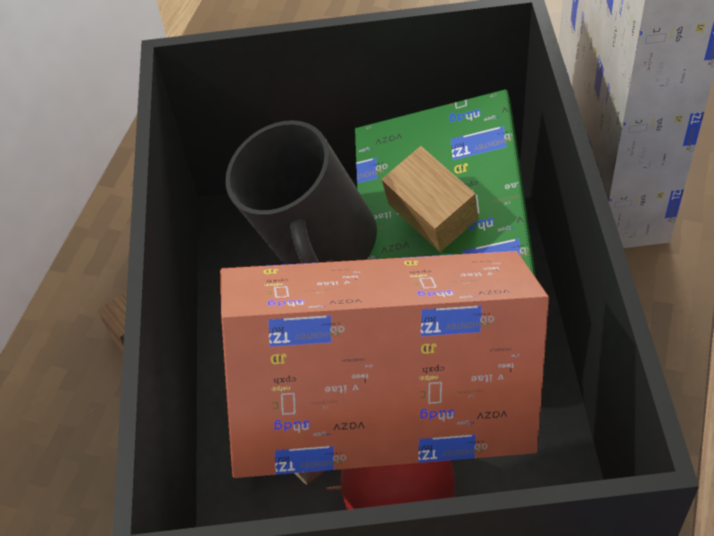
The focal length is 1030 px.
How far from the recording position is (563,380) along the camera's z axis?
757 millimetres

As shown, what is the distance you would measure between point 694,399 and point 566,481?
0.383ft

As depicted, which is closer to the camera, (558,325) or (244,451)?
(244,451)

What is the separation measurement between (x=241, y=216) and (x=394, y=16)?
0.221 meters

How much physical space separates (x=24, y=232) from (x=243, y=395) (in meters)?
0.699

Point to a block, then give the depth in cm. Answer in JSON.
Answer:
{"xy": [430, 198], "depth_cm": 67.6}

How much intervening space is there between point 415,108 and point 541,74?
0.118 metres

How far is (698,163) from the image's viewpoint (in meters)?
0.879

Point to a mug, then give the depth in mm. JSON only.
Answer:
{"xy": [286, 177], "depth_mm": 722}

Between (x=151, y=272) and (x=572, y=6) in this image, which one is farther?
(x=572, y=6)

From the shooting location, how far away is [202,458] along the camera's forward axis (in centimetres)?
74.0

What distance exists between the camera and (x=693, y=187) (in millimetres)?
863

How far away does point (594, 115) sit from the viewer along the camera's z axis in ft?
2.596

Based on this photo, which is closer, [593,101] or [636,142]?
[636,142]

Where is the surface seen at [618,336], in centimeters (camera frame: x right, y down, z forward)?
(15.6, 4.1, 61.5)

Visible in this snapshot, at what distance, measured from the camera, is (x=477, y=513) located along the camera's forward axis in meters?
0.524

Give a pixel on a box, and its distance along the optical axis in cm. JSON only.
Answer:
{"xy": [382, 362], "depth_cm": 55.2}

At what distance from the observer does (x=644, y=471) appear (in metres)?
0.591

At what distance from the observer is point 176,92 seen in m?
0.799

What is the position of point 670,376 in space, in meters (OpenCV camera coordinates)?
(0.230, 0.079, 0.755)
